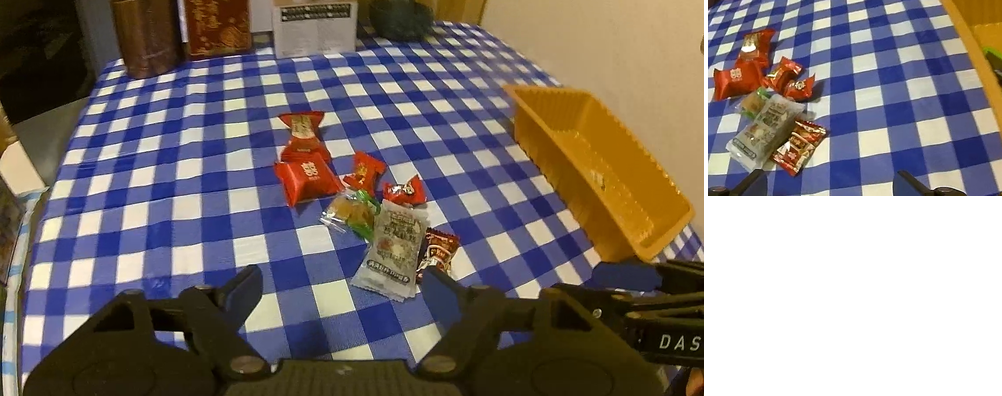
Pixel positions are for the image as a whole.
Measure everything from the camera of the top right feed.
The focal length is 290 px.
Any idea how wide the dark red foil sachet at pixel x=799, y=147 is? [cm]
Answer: 2.7 cm.
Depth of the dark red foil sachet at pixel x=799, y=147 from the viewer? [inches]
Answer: 10.7 in.
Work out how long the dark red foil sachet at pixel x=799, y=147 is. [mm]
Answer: 52 mm.
